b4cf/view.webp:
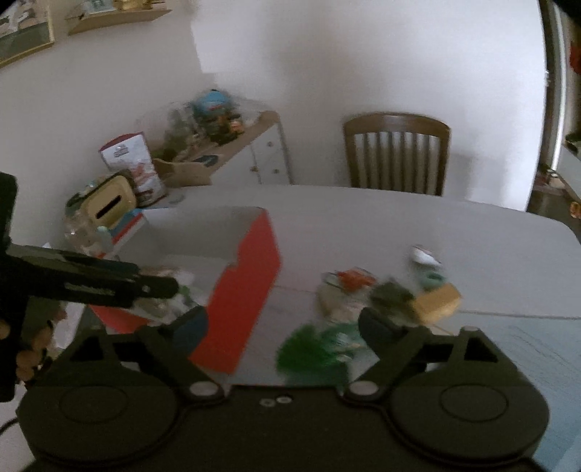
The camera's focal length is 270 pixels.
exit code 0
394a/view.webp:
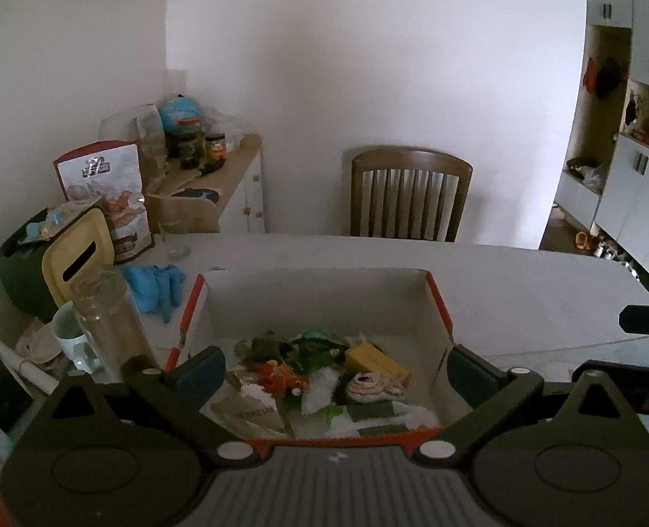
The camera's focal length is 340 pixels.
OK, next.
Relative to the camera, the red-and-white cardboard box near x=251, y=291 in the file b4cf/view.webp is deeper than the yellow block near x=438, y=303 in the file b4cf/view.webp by 0.058m.
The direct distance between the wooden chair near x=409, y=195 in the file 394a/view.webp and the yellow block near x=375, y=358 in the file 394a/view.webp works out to 0.975m.
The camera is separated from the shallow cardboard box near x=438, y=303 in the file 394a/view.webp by 0.356m.
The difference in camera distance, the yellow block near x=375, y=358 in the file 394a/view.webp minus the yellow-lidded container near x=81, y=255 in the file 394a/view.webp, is -0.081m.
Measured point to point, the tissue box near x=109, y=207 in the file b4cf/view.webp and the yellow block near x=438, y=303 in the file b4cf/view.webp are 0.756m apart.
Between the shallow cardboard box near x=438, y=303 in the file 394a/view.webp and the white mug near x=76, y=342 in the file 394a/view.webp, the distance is 0.418m.
